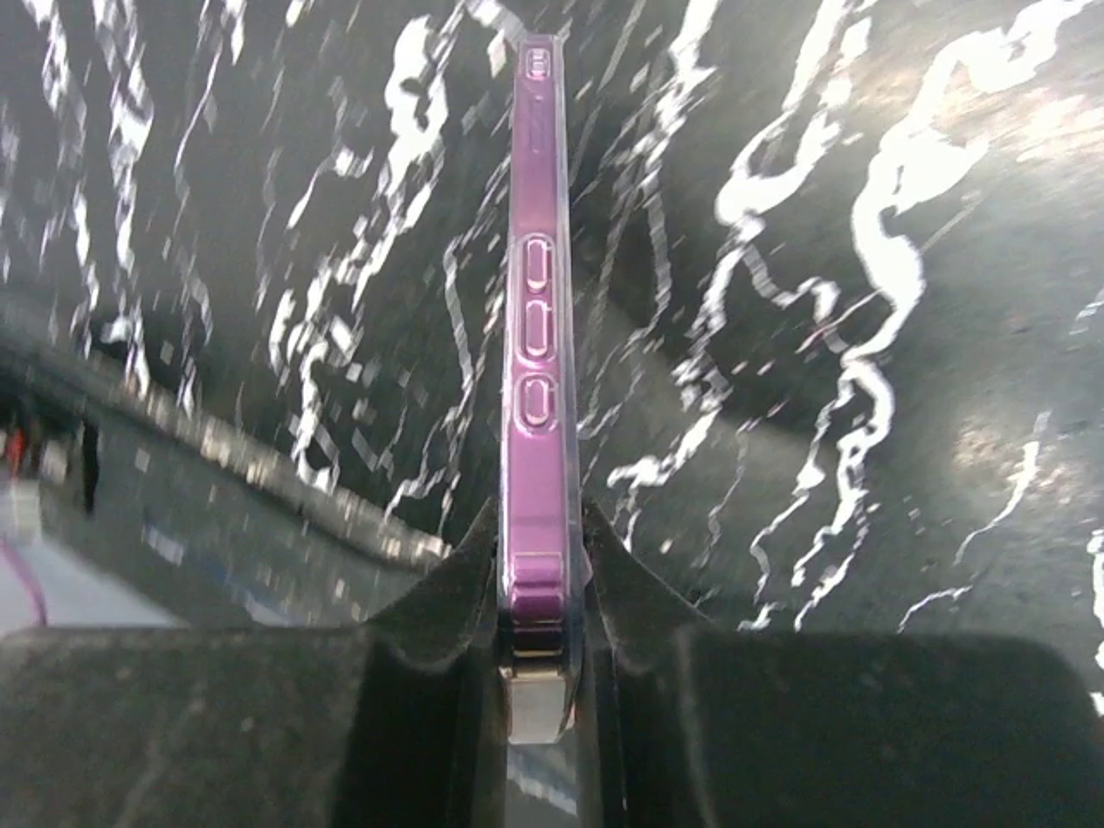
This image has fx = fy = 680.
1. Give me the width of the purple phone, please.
About 1.1 cm across.
